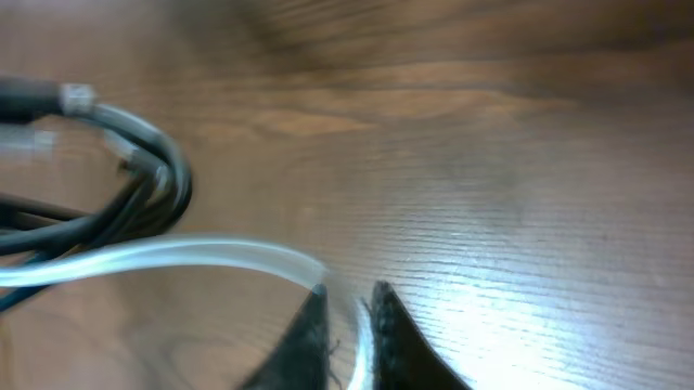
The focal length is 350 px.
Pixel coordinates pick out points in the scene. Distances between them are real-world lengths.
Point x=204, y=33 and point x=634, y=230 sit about 32 cm from each other.
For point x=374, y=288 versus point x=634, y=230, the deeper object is point x=374, y=288.
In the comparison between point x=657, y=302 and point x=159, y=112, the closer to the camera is point x=657, y=302.
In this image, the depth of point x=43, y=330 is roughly 59 cm.
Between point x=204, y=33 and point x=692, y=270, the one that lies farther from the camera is point x=204, y=33.
